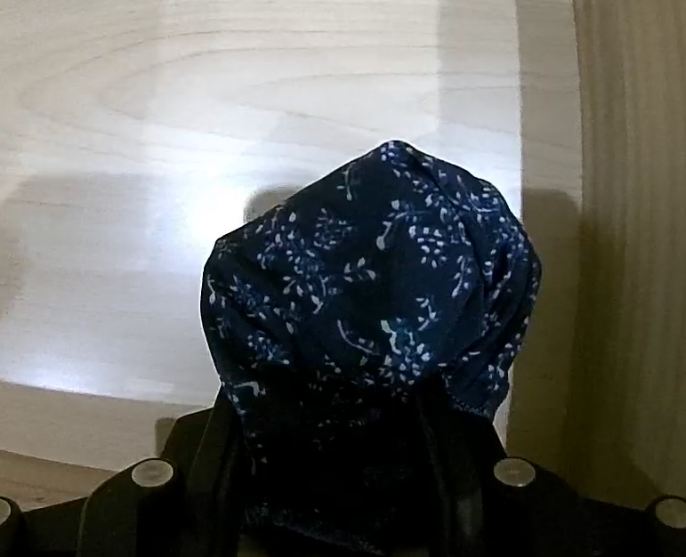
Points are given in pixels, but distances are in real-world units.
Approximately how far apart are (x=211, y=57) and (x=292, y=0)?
30 mm

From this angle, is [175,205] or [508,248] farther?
[175,205]

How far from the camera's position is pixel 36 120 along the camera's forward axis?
150mm

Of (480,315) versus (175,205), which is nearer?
(480,315)

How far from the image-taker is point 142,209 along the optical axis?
155mm

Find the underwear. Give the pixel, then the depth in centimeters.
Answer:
(372, 294), 9.7 centimeters

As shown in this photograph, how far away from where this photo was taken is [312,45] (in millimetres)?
153

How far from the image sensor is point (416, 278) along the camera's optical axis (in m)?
0.098

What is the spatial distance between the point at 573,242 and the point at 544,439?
6.3cm

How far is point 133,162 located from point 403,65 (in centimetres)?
8.6

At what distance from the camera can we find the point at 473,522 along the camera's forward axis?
0.245ft

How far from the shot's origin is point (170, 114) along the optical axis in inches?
6.00

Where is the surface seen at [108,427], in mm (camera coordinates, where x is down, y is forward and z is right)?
(49, 159, -74)

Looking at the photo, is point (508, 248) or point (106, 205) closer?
point (508, 248)

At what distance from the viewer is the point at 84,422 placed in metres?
0.159

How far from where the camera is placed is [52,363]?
0.515 feet

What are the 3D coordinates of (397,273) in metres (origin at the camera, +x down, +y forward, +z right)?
(-0.001, 0.098, 0.010)

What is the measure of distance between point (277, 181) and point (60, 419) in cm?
10.4
